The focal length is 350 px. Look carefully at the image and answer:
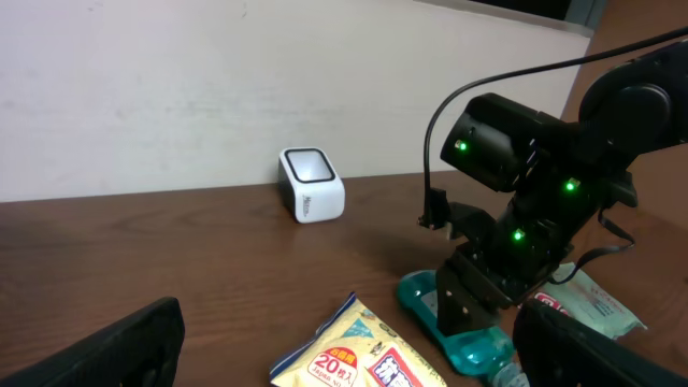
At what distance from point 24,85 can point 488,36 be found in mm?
825

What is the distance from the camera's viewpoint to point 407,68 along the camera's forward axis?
2.320 feet

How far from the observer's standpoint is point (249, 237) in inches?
20.41

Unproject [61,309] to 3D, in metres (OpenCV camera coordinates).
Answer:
(-0.296, 0.119, 0.358)

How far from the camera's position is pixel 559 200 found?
261 mm

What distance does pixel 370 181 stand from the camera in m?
0.765

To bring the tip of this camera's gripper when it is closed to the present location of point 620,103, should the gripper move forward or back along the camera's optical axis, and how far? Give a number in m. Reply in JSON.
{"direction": "forward", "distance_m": 0.121}

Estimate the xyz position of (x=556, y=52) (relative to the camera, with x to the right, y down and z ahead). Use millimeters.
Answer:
(530, -359, 874)

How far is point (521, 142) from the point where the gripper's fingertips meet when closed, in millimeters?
231

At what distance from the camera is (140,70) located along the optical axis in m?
0.510

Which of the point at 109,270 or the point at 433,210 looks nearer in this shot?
the point at 433,210

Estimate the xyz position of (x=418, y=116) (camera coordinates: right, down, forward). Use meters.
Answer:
(0.159, -0.171, 0.773)

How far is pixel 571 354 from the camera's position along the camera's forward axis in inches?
2.76

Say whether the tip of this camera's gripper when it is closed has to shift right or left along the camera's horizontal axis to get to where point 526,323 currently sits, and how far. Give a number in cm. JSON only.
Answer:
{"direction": "right", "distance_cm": 4.7}

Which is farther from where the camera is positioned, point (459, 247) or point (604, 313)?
point (604, 313)

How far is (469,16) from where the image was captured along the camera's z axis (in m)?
0.717

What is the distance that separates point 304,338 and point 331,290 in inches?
3.22

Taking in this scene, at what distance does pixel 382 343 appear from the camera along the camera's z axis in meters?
0.310

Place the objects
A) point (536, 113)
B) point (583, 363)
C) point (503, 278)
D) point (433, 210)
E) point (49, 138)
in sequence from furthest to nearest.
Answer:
point (49, 138)
point (433, 210)
point (503, 278)
point (536, 113)
point (583, 363)

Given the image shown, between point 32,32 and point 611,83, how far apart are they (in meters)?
0.630

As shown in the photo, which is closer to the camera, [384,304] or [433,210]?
[433,210]

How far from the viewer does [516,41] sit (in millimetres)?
801

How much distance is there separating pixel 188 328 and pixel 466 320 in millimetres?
278

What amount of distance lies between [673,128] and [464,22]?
60.6 cm

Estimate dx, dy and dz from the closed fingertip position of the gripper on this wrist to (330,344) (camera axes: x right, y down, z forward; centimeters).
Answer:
(-1.3, 9.7, 20.7)

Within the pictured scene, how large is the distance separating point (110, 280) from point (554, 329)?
46.4 centimetres

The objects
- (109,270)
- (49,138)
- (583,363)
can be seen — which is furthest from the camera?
(49,138)
